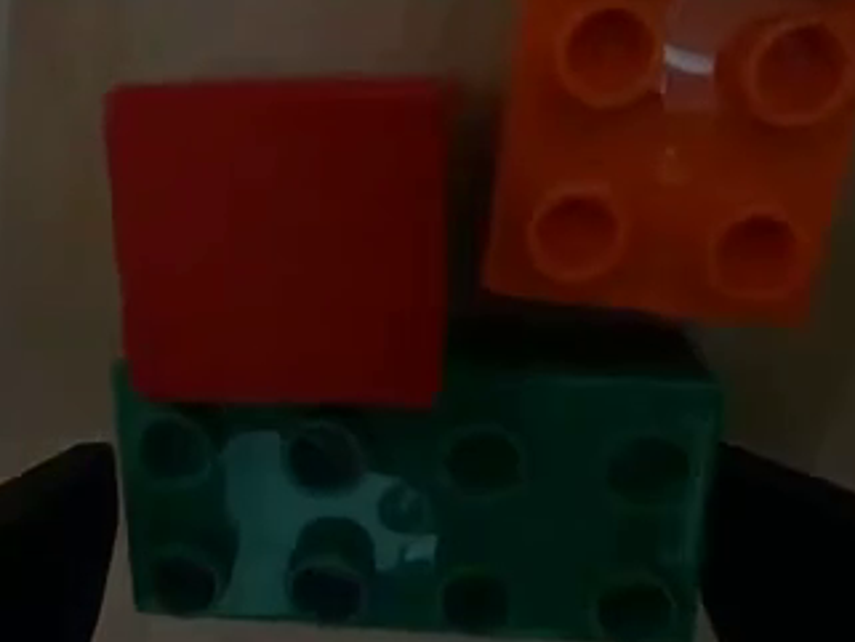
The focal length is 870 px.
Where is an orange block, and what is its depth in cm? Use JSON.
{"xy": [688, 75], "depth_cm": 7.2}
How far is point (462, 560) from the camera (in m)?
0.090
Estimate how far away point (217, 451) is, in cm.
8.8
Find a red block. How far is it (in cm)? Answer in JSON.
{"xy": [275, 171], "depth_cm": 7.4}
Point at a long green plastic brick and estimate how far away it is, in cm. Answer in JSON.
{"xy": [488, 515], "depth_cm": 8.8}
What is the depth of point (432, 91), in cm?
7.2
